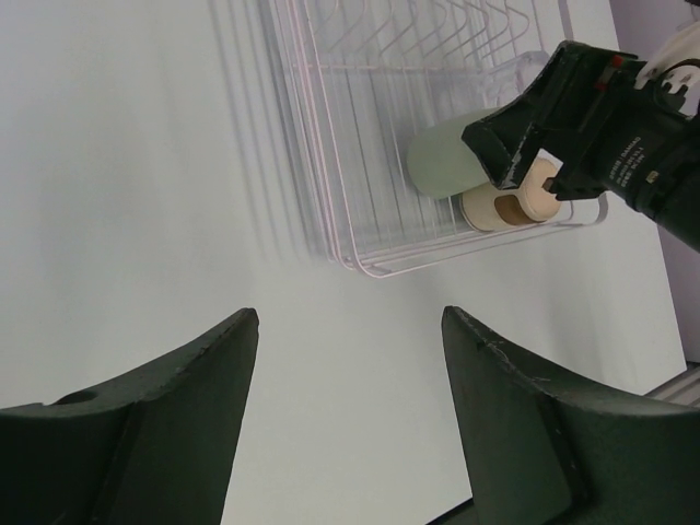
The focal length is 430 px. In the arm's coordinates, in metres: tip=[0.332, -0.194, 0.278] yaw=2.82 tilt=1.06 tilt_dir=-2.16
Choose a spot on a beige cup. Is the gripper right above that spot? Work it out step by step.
Beige cup: at (492, 210)
Spot straight below the gripper: (230, 316)
Gap right in the image ≈ 0.259 m
Gap up in the image ≈ 0.109 m
Image right, in the arm's axes = (cos(yaw), sin(yaw)) = (cos(2.82), sin(2.82)) = (-0.949, 0.316)
Image up, in the arm's axes = (-sin(yaw), cos(yaw)) = (-0.316, -0.949)
Move = gap right × image right + gap up × image up = 0.259 × (-0.949, 0.316) + 0.109 × (-0.316, -0.949) = (-0.280, -0.022) m
Goal = tip + move = (0.332, -0.194) + (-0.280, -0.022) = (0.052, -0.216) m
Distance to move = √((-0.280)² + (-0.022)²) = 0.281 m
Lined up (within 0.02 m)? 0.281 ≥ 0.02, so no
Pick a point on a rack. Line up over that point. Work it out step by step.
Rack: at (370, 71)
Spot straight below the gripper: (230, 316)
Gap right in the image ≈ 0.141 m
Gap up in the image ≈ 0.264 m
Image right, in the arm's axes = (cos(yaw), sin(yaw)) = (cos(2.82), sin(2.82)) = (-0.949, 0.316)
Image up, in the arm's axes = (-sin(yaw), cos(yaw)) = (-0.316, -0.949)
Move = gap right × image right + gap up × image up = 0.141 × (-0.949, 0.316) + 0.264 × (-0.316, -0.949) = (-0.217, -0.206) m
Goal = tip + move = (0.332, -0.194) + (-0.217, -0.206) = (0.115, -0.400) m
Distance to move = √((-0.217)² + (-0.206)²) = 0.299 m
Lined up before the move (within 0.02 m)? 0.299 ≥ 0.02, so no
